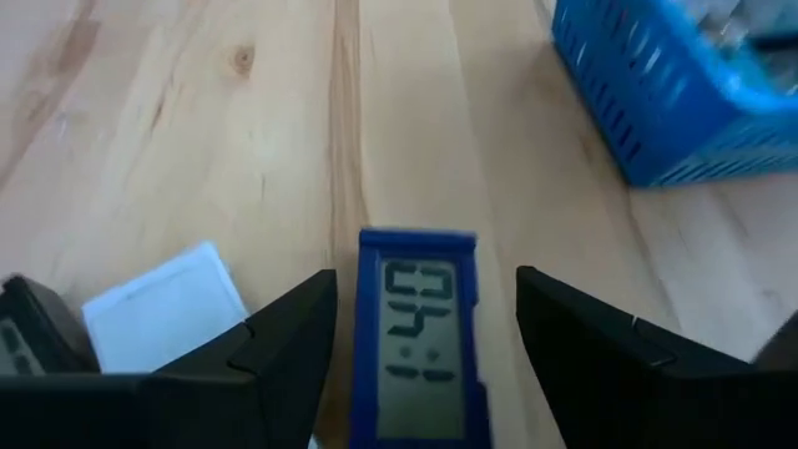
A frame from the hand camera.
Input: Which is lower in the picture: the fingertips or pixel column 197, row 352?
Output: Pixel column 197, row 352
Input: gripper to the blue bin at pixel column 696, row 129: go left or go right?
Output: Right
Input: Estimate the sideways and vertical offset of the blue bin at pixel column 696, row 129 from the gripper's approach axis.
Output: 7.4 cm right, 4.1 cm up
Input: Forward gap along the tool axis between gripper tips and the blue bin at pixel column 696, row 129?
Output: 2.1 cm
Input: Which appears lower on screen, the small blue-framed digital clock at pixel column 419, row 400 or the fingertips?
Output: The small blue-framed digital clock at pixel column 419, row 400
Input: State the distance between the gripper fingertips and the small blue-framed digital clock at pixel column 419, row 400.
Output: 2.7 cm
